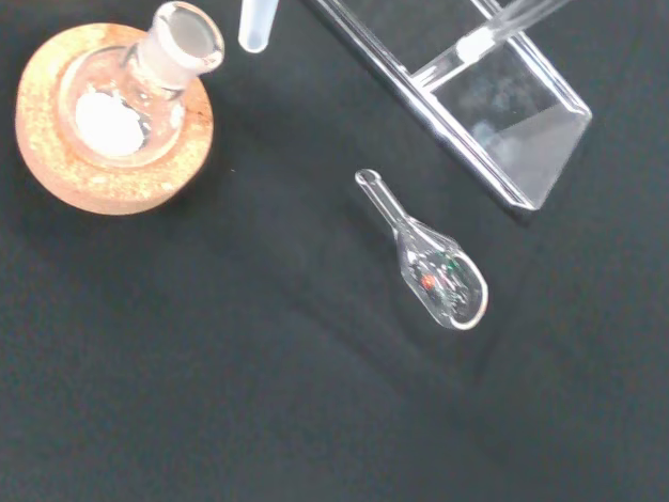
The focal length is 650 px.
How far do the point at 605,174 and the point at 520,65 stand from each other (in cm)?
9.9

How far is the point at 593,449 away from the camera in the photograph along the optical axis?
0.41 meters

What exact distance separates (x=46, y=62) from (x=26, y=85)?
0.01 meters

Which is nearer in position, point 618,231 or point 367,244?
point 367,244

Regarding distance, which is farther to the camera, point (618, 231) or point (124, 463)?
point (618, 231)

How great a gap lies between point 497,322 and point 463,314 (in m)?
0.04

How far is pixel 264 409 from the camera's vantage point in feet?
1.04

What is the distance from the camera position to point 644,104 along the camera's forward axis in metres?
0.49

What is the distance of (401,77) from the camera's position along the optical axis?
1.261ft

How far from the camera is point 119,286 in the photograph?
29.4 centimetres

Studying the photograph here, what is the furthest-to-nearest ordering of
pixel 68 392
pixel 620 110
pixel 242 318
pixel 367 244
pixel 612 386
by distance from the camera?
pixel 620 110 → pixel 612 386 → pixel 367 244 → pixel 242 318 → pixel 68 392

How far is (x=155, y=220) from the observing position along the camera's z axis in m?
0.31

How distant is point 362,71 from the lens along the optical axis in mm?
375

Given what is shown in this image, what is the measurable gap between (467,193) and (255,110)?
0.14 meters

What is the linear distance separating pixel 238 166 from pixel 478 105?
0.17 metres

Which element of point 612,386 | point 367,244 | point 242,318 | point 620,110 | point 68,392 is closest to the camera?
point 68,392

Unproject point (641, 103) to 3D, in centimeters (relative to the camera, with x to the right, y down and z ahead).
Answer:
(22.9, -11.1, 49.1)

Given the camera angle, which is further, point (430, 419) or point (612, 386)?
point (612, 386)

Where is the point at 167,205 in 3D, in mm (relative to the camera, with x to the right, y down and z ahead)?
(-79, -22, 310)

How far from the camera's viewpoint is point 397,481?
1.130 feet

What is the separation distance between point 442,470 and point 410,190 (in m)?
0.16

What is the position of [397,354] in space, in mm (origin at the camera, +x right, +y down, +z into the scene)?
(34, 57, 357)

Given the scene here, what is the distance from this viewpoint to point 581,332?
0.42m
